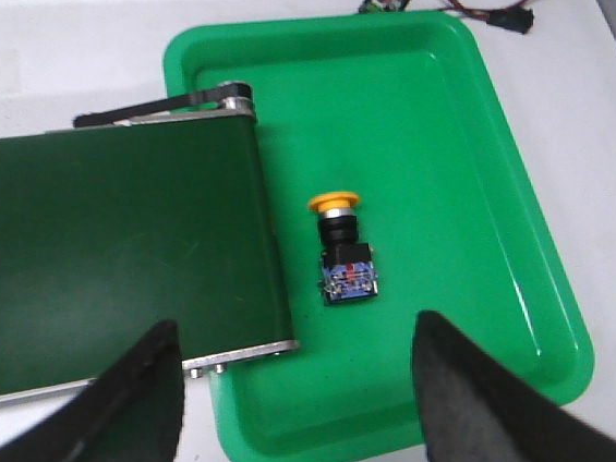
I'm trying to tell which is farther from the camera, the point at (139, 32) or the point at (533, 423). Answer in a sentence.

That would be the point at (139, 32).

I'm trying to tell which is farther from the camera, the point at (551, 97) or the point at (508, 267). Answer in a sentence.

That would be the point at (551, 97).

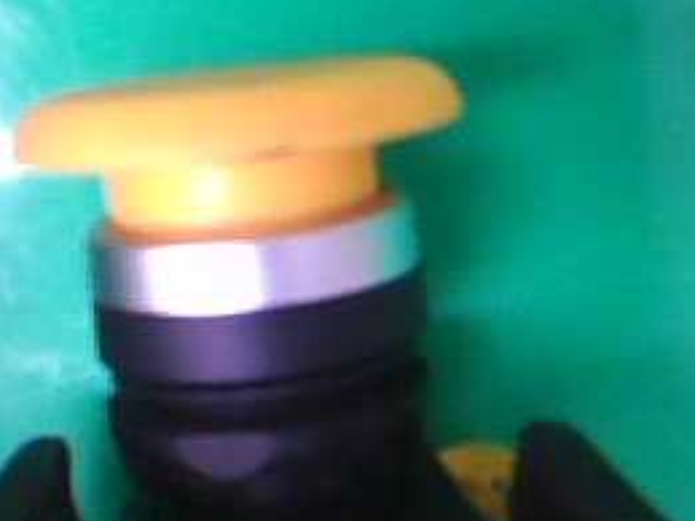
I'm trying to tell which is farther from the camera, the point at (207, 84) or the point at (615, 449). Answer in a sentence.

That would be the point at (615, 449).

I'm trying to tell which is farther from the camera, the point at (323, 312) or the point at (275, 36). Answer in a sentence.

That would be the point at (275, 36).

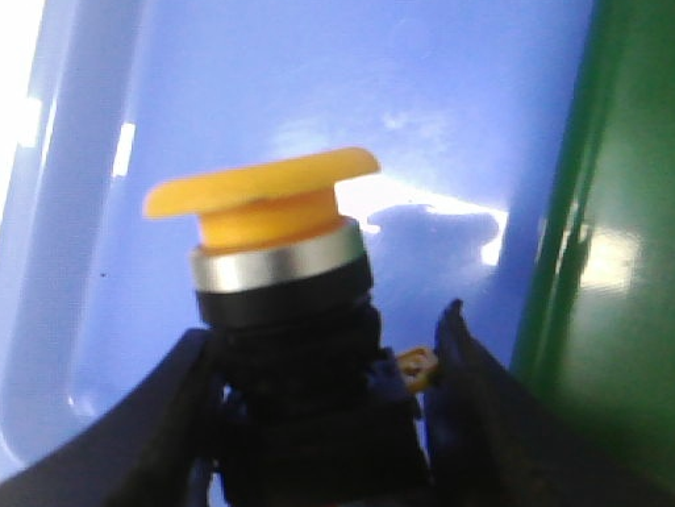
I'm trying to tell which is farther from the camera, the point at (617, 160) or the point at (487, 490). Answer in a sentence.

That would be the point at (617, 160).

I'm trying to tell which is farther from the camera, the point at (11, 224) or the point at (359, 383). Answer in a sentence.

That would be the point at (11, 224).

